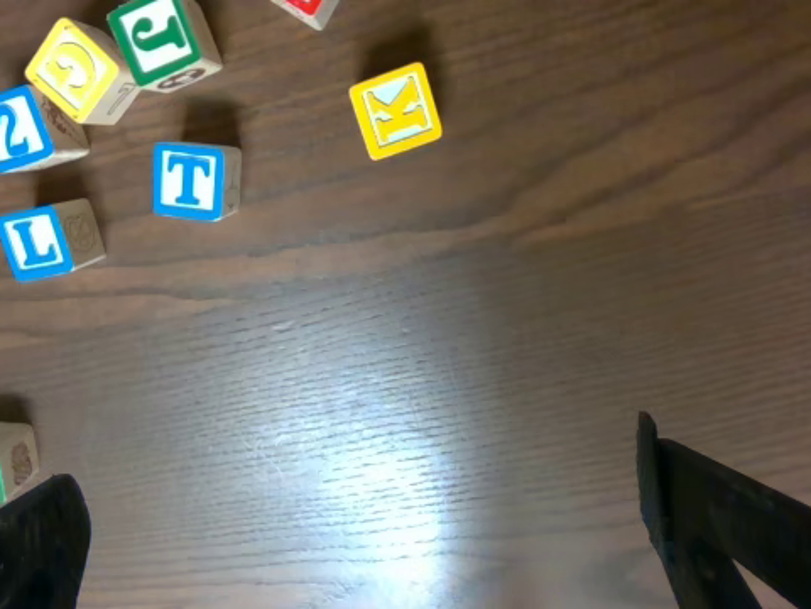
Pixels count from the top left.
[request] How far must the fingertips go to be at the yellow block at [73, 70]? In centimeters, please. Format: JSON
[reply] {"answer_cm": 21.2}
